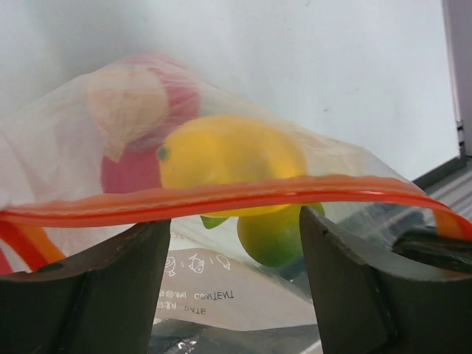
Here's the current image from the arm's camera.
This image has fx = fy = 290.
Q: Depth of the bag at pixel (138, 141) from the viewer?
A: 29.6 cm
